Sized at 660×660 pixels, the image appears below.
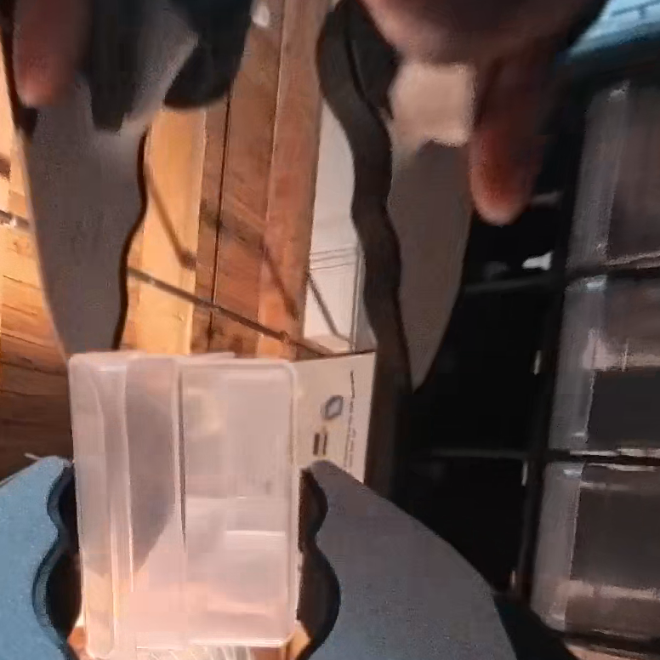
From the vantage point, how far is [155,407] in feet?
0.380

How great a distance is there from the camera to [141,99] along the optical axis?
139mm

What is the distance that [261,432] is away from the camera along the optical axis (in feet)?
0.396

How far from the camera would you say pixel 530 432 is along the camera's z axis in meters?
0.258

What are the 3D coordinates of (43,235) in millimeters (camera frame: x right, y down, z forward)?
(-59, -19, 142)

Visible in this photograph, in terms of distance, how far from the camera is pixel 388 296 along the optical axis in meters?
0.186

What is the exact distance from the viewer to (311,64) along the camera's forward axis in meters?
5.438

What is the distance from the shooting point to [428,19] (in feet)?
0.448

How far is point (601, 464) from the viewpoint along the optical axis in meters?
0.243

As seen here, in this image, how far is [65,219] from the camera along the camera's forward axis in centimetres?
14.2
